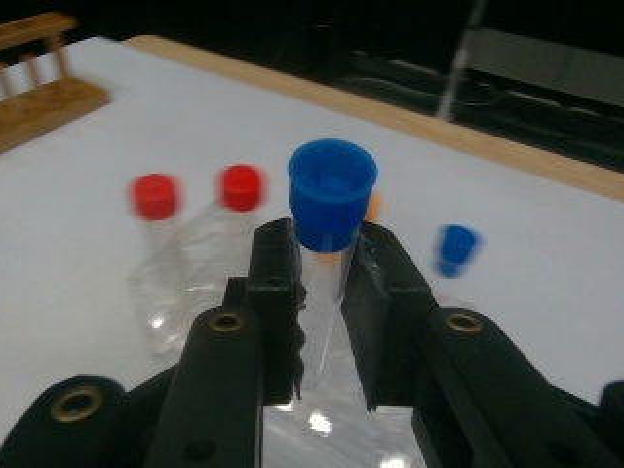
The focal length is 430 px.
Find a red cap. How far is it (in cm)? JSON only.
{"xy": [240, 176], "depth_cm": 18.2}
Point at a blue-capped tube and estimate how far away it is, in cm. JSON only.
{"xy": [332, 168], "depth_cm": 7.0}
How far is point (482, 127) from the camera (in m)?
1.735
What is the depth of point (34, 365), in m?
0.249
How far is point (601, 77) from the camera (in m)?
1.409
